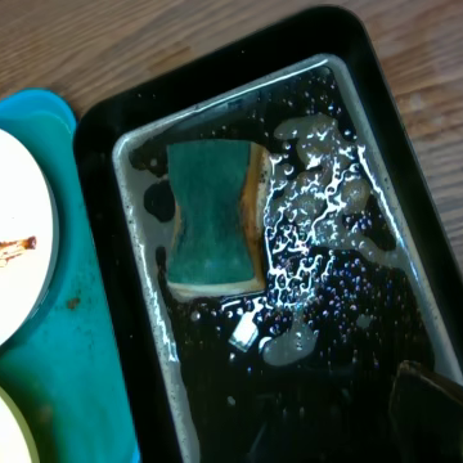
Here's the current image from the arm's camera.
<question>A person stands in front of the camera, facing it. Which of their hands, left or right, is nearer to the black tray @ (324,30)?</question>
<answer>left</answer>
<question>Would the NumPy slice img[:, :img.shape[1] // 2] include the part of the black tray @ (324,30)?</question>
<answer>no</answer>
